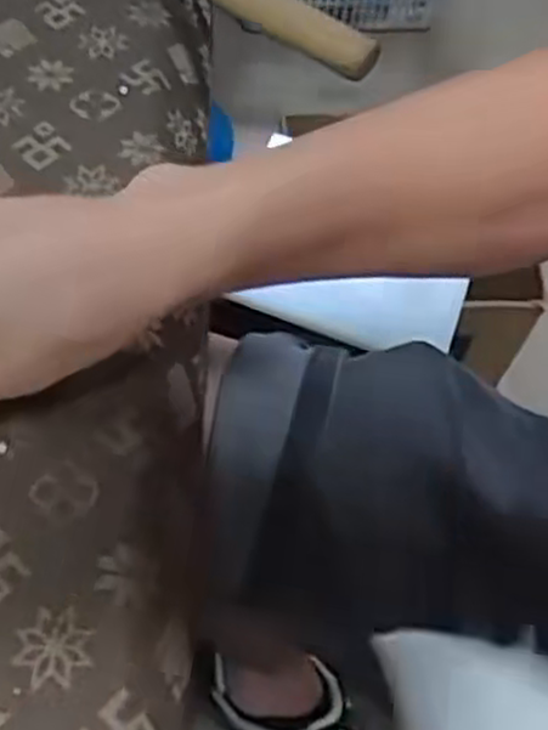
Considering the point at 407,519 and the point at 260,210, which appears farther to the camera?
the point at 407,519

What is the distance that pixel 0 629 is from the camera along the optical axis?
293mm

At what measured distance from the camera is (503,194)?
320 mm

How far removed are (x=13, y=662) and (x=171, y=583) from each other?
55 mm

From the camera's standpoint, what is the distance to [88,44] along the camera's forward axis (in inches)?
16.45

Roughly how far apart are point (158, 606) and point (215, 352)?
0.20 m

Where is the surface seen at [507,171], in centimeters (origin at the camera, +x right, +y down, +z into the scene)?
(8.6, -7.1, 31.5)

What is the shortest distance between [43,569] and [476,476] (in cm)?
23.8

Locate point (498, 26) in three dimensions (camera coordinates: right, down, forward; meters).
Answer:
(0.430, -0.645, 1.595)

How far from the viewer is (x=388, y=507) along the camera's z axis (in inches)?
18.46

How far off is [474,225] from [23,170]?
0.650 ft

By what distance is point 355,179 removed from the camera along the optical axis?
0.971 feet

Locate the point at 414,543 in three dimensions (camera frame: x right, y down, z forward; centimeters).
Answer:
(7.3, 9.1, 47.3)

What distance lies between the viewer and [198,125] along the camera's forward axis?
1.410 feet

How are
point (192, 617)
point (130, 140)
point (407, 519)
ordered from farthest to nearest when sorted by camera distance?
point (407, 519) > point (130, 140) > point (192, 617)

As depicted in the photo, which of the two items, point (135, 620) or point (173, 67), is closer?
point (135, 620)

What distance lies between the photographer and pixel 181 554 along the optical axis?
0.32m

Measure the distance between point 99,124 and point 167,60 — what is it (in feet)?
0.18

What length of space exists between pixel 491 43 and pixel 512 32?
4.6cm

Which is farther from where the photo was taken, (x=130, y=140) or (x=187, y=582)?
(x=130, y=140)

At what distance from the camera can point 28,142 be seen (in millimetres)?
387

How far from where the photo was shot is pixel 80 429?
1.067ft

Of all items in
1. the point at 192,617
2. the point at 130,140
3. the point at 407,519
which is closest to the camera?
the point at 192,617
